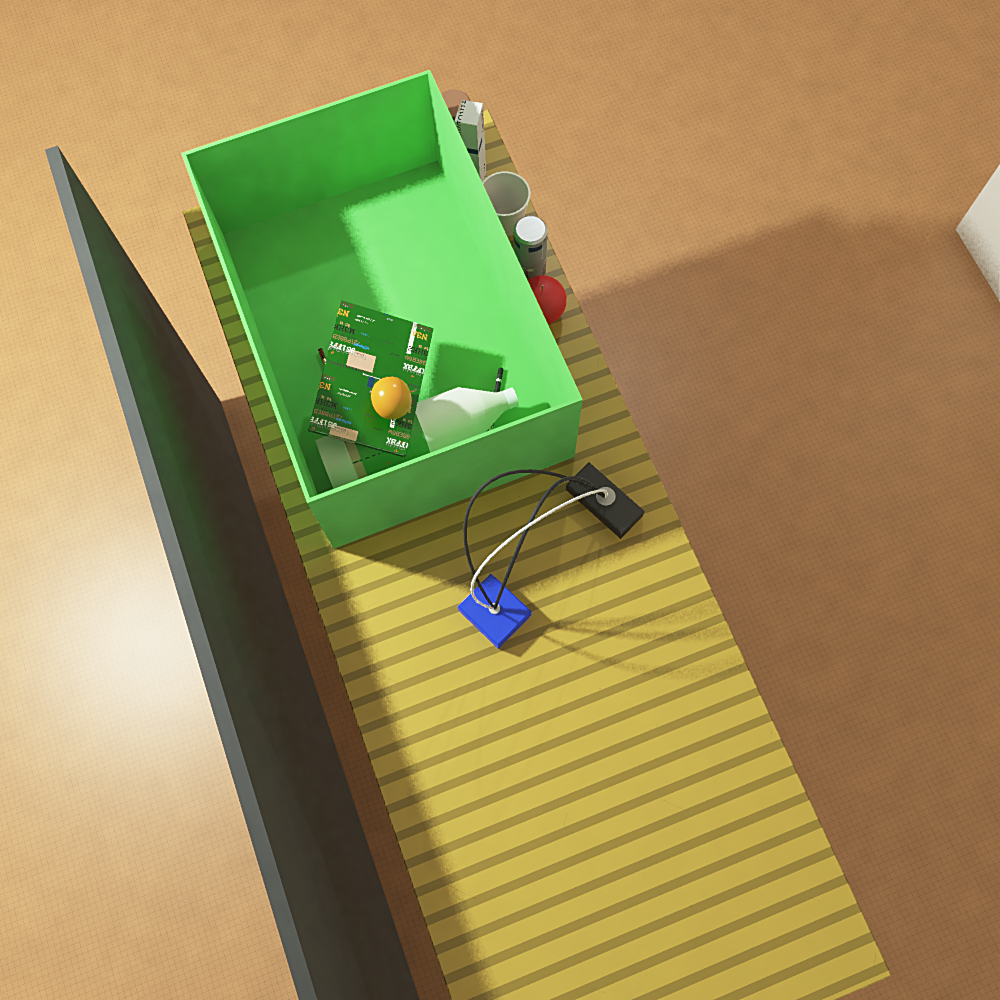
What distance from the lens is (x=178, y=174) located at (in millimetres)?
2730

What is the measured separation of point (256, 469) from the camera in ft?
8.104

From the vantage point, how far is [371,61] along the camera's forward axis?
2833mm

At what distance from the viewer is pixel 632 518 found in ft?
5.361

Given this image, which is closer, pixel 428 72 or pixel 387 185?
pixel 428 72

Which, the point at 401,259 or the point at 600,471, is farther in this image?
the point at 401,259

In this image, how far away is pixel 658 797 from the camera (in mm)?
1531

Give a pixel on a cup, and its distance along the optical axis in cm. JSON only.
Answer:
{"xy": [508, 197], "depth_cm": 182.3}

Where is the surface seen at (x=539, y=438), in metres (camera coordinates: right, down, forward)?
(0.057, -0.089, 1.564)

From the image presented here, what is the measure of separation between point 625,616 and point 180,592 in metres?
0.640

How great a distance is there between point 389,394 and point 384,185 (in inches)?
19.69

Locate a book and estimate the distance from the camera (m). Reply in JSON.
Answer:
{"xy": [360, 368], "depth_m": 1.615}

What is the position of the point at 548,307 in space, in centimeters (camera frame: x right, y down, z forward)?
(7.7, -30.5, 171.4)

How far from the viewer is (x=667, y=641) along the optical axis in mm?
1603

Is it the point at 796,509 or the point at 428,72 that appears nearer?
the point at 428,72

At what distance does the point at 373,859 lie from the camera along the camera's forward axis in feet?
7.197

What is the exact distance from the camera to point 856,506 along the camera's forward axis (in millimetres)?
2418

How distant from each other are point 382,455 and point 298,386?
226 millimetres

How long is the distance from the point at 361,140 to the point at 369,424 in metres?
0.498
